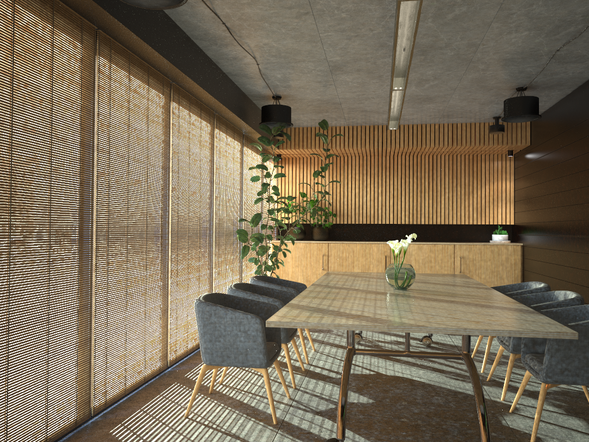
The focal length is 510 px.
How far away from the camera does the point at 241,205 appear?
822 centimetres

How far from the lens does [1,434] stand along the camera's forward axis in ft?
9.90

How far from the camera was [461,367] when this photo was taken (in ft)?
18.4

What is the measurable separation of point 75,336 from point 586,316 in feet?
13.0

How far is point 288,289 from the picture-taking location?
573cm

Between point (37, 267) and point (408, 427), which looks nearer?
point (37, 267)

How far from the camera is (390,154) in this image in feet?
35.4

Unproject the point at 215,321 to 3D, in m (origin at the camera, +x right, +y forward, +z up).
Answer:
(-0.63, 4.03, -0.79)

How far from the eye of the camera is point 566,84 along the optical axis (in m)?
6.90

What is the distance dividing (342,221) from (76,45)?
25.3 ft

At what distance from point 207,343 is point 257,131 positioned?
4847 mm

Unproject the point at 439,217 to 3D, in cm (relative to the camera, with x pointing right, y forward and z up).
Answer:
(299, 1055, 8)

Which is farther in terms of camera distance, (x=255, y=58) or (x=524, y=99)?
(x=524, y=99)

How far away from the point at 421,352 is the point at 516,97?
4.64 metres

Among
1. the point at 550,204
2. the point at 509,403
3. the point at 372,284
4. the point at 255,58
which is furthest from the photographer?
the point at 550,204

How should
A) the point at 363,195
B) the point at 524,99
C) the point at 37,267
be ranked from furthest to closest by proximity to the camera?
the point at 363,195, the point at 524,99, the point at 37,267

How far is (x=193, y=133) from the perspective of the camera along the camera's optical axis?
20.1ft

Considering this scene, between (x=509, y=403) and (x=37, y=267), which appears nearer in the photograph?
(x=37, y=267)

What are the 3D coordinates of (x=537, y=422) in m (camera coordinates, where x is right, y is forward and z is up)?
(1.74, 3.66, -1.44)

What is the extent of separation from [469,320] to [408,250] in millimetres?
6869

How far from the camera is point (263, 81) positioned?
6.87m

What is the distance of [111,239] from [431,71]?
4.38 metres

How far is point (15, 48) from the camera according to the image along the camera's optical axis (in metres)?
3.12
